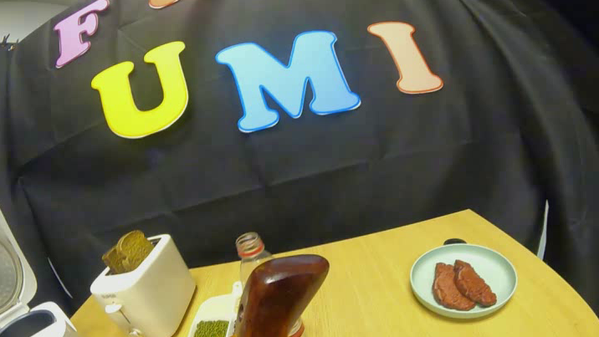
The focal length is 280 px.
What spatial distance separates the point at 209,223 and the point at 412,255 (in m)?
0.579

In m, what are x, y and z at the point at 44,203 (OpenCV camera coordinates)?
(-0.959, 0.086, 0.683)

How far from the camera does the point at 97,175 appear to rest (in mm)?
708

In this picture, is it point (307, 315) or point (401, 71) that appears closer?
point (307, 315)

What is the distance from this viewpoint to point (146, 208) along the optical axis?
2.449 ft

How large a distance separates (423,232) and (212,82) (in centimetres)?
72.5

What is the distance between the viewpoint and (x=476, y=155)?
75.5cm

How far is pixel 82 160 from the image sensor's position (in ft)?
2.274

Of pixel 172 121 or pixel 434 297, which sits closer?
pixel 434 297

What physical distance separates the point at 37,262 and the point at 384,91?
1.467 m

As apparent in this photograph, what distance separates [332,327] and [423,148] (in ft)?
2.045

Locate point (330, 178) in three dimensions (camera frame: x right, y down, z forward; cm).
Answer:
(8.9, 3.0, 76.7)

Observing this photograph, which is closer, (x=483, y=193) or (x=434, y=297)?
(x=434, y=297)

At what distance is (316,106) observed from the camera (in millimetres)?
745

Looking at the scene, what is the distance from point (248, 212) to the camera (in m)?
0.772

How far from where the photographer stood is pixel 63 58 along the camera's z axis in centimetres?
62.9

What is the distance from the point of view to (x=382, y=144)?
29.83 inches

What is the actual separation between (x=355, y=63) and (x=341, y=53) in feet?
0.158

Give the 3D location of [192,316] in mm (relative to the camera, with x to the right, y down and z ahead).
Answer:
(-211, 336, 439)

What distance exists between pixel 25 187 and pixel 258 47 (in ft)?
3.483

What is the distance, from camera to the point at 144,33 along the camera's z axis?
0.677m
